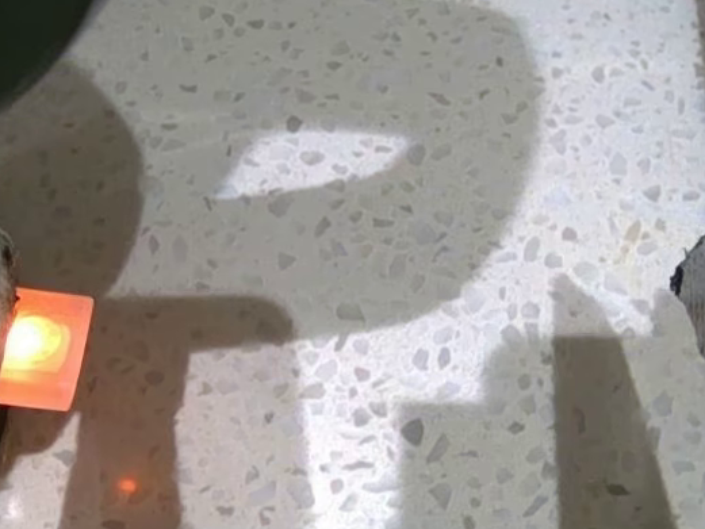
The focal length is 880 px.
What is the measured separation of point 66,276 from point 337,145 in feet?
0.198

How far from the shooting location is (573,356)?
15.9cm

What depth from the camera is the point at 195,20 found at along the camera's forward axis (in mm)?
199

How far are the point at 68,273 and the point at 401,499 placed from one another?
0.076m

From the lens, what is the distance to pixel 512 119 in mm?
185

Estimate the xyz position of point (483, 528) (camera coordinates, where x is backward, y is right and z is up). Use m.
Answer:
(-0.143, 0.021, -0.043)

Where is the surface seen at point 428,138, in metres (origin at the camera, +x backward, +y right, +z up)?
(-0.183, 0.015, 0.025)

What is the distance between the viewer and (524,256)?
0.169 metres

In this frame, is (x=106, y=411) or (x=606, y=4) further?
(x=606, y=4)

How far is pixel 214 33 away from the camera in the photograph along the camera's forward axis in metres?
0.197

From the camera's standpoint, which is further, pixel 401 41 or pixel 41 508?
pixel 401 41

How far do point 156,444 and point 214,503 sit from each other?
0.015m

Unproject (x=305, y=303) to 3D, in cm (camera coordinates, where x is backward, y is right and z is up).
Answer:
(-16.4, -0.9, -0.7)

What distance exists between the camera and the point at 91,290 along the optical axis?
0.165 metres

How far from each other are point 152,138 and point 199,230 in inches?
1.01

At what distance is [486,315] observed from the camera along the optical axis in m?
0.163

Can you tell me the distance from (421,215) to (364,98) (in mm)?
31

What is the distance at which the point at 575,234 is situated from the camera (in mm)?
171

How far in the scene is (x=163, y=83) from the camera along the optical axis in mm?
190

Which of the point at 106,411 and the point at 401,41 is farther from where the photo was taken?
the point at 401,41
